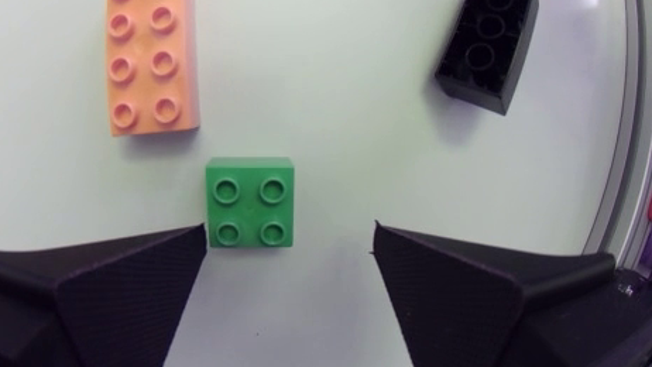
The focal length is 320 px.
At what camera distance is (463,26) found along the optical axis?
11.8 cm

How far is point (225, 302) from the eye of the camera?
14.0cm

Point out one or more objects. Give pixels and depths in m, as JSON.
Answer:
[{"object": "long orange brick", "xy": [151, 47], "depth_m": 0.090}, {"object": "small green brick", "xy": [250, 202], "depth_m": 0.111}, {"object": "long black brick", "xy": [489, 23], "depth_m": 0.113}]

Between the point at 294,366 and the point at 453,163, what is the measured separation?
136 millimetres

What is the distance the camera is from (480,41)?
11.4 centimetres

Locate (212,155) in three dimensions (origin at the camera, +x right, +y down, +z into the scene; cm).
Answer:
(-4.5, -1.1, 12.3)

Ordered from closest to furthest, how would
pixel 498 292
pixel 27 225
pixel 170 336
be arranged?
1. pixel 498 292
2. pixel 170 336
3. pixel 27 225

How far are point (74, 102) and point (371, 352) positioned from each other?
199 mm

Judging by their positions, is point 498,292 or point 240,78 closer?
point 498,292

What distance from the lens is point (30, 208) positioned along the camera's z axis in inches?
4.25

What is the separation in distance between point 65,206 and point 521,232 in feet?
0.816

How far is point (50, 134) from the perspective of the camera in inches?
4.06

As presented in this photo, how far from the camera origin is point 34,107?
9.8 centimetres

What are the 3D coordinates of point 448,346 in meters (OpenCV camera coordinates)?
(0.033, 0.043, 0.072)

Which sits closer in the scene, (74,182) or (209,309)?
(74,182)

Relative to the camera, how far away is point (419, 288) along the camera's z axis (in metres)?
0.088

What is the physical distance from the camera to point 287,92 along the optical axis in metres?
0.123

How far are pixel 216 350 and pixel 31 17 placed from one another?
0.193 meters
